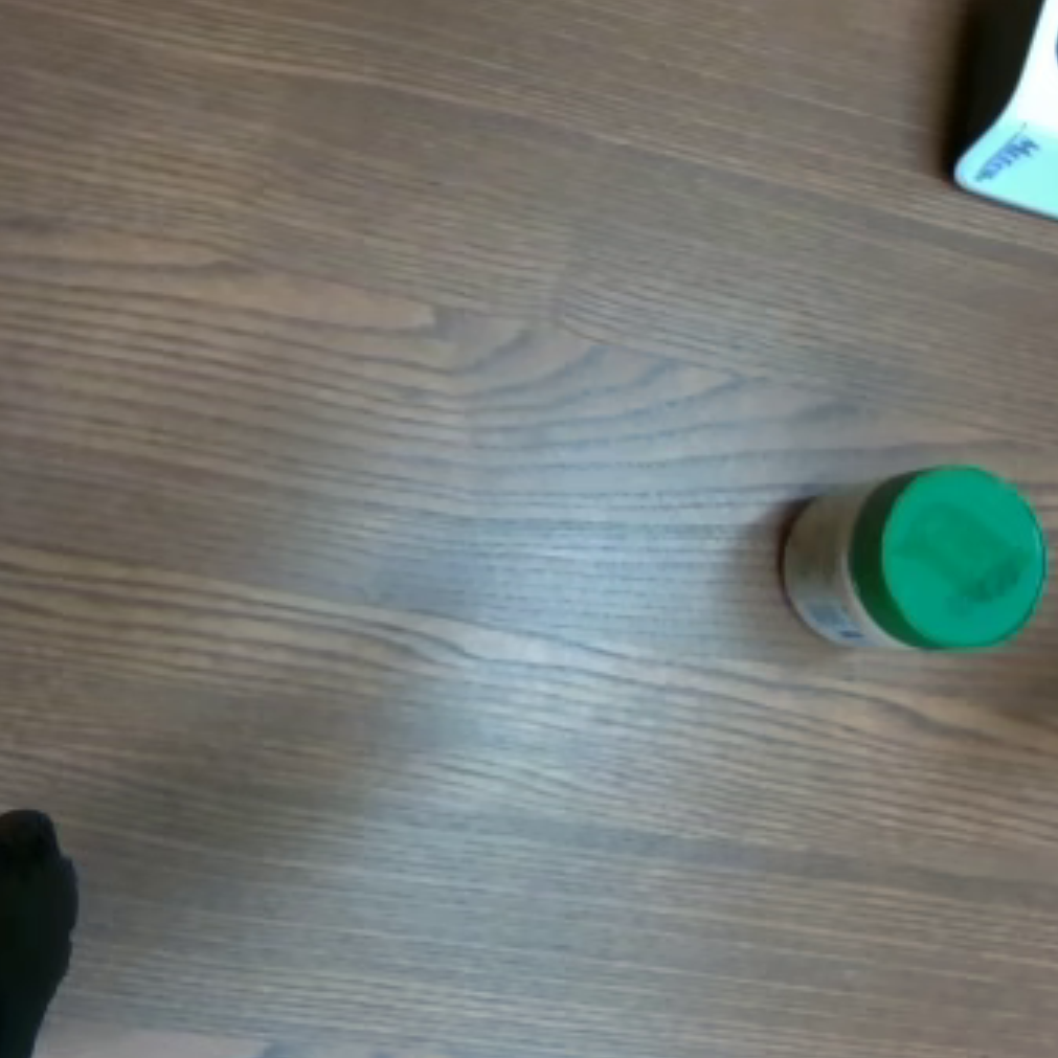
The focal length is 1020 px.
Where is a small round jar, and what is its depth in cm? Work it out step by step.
Pixel: (918, 550)
Edge pixels: (783, 558), (1047, 558)
Size in the image = 1047 - 783 = 264 px
Physical size ≈ 9.8 cm
Distance = focal length · physical size / size in the image = 1020 · 9.8 / 264 = 37.9 cm
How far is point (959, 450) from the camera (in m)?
0.46
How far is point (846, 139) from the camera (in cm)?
45.9
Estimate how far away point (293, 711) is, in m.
0.39
